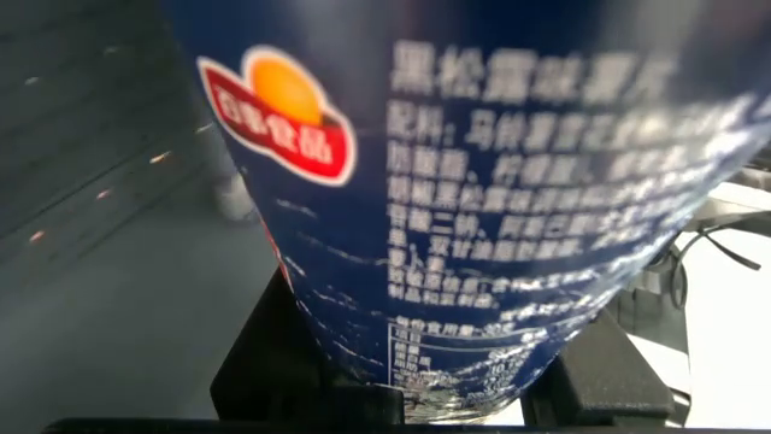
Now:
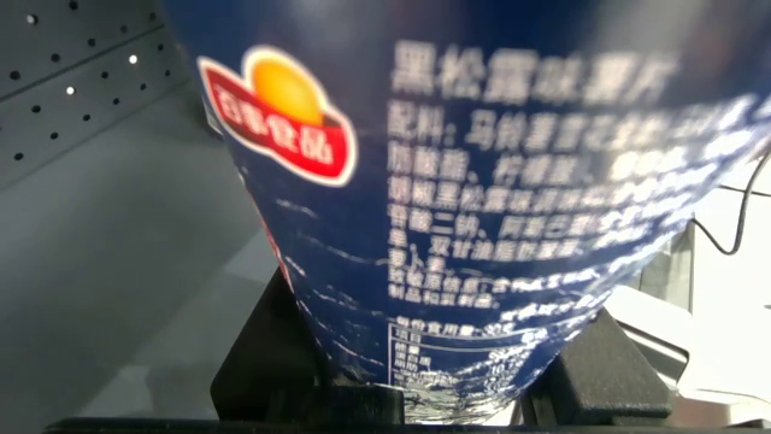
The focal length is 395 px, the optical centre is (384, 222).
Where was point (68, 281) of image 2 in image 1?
[101, 373]
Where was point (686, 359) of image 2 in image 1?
[686, 402]
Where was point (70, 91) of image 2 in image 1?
[99, 194]
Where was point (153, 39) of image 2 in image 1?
[169, 141]
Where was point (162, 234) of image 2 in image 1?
[181, 321]
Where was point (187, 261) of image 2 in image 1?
[204, 345]
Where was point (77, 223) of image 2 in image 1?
[108, 317]
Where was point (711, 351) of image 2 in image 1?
[710, 390]
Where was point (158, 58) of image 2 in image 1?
[173, 156]
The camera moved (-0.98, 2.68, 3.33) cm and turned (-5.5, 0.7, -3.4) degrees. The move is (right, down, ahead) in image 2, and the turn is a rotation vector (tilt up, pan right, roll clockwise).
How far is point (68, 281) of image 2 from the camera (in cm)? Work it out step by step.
Same point in image 1: (101, 373)
Lens distortion: small
Without the rotation = (101, 373) rotated by (5.5, -0.7, 3.4) degrees = (95, 316)
Disparity in y = 316 - 281 = 35 px
Pixels from centre = 316 - 222 = 94 px
Depth = (focal length * move down - pixels from centre * move ahead) / disparity = (395 * 2.68 - 94 * 3.33) / 35 = (1058.6 - 313.02) / 35 = 745.58 / 35 = 21.3 cm
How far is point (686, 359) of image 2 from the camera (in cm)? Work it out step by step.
Same point in image 1: (686, 402)
Lens distortion: small
Without the rotation = (686, 402) rotated by (5.5, -0.7, 3.4) degrees = (657, 373)
Disparity in x = 657 - 686 = -29 px
Pixels from centre = 657 - 384 = 273 px
Depth = (focal length * move right - pixels from centre * move ahead) / disparity = (395 * (-0.98) - 273 * 3.33) / (-29) = (-387.1 - 909.09) / (-29) = -1296.19 / (-29) = 44.7 cm
